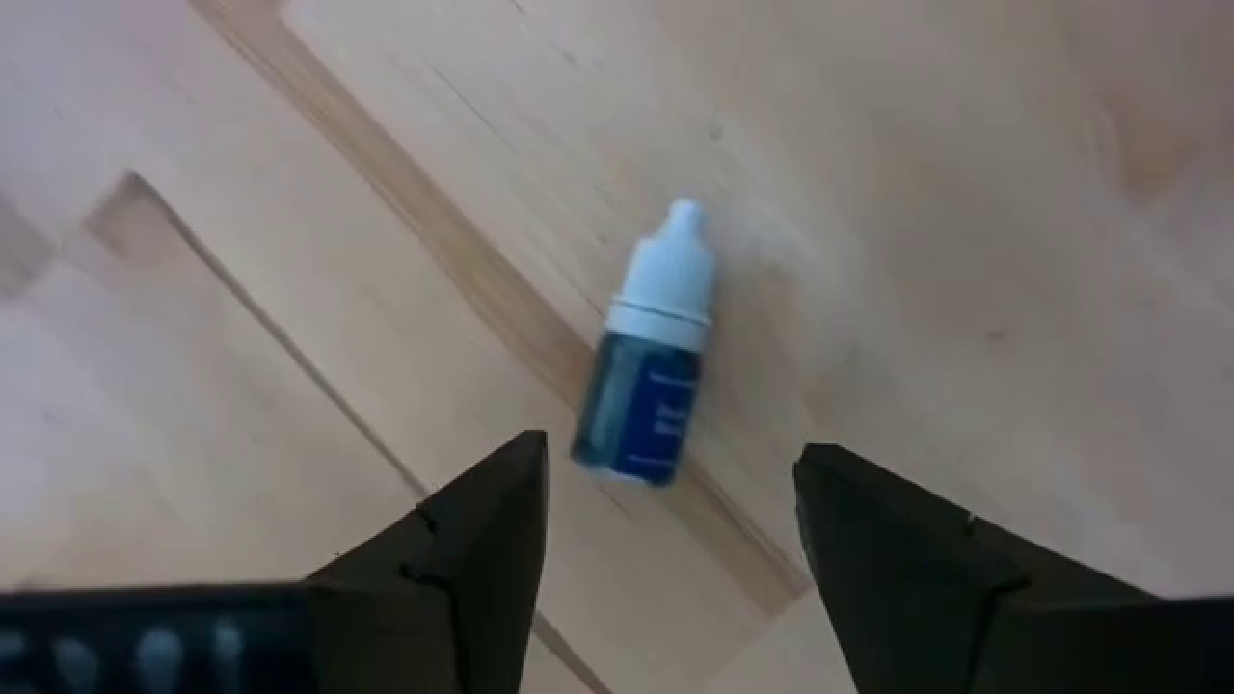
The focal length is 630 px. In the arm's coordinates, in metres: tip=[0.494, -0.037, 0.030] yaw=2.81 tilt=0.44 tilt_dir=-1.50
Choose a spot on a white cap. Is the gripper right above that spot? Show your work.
White cap: at (668, 276)
Where the gripper would land: (680, 461)
Offset right in the picture ~ 0.000 m
Offset up in the picture ~ 0.032 m
Picture right, in the arm's axes = (cos(yaw), sin(yaw)) = (cos(2.81), sin(2.81)) = (-0.946, 0.326)
Picture up, in the arm's axes = (-sin(yaw), cos(yaw)) = (-0.326, -0.946)
Move = offset right * picture right + offset up * picture up = 0.000 * (-0.946, 0.326) + 0.032 * (-0.326, -0.946) = (-0.010, -0.030) m
Target = tip + move = (0.494, -0.037) + (-0.010, -0.030) = (0.484, -0.067) m
Distance to move = sqrt((-0.010)**2 + (-0.030)**2) = 0.032 m
Lined up (within 0.02 m)? 0.032 >= 0.02, so no
